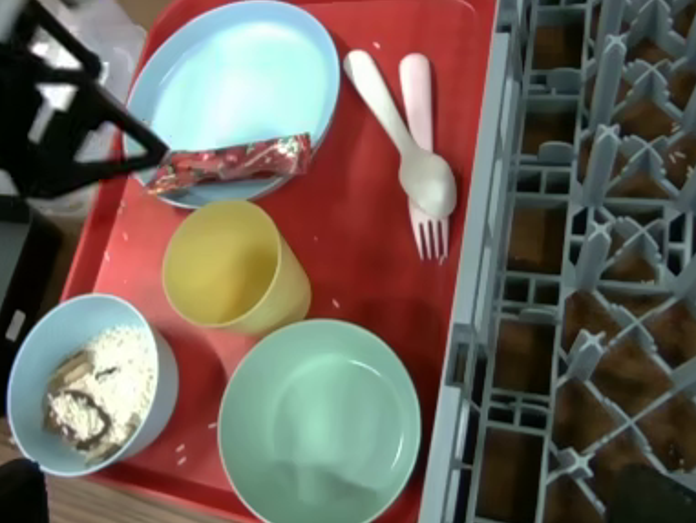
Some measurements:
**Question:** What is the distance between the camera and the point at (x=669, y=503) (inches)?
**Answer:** 3.2

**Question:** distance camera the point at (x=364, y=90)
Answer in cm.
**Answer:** 44.2

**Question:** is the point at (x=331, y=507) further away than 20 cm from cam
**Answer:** Yep.

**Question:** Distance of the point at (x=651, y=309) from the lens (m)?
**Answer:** 0.343

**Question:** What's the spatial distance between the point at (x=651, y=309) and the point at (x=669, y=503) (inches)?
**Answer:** 11.5

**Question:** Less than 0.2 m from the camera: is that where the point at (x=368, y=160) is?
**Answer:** Nope.

